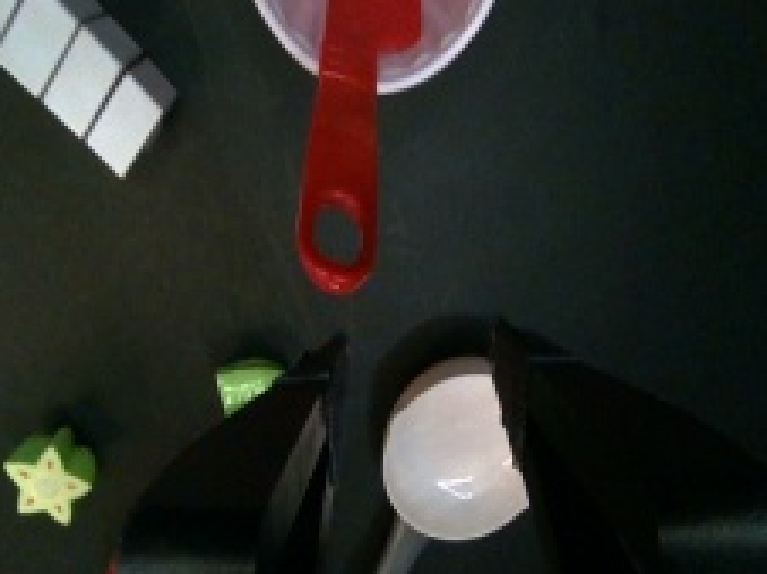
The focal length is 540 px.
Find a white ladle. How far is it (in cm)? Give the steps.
Pixel: (453, 443)
Opposite edges: (383, 488), (517, 512)
Size in pixels = √((517 - 383)² + (512 - 488)²) = 136 px
Real size ≈ 11.0 cm
Distance from the camera = focal length · real size / size in pixels = 540 · 11.0 / 136 = 43.7 cm
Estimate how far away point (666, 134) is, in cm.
37.6
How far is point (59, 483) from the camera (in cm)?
36.6
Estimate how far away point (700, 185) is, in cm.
38.9
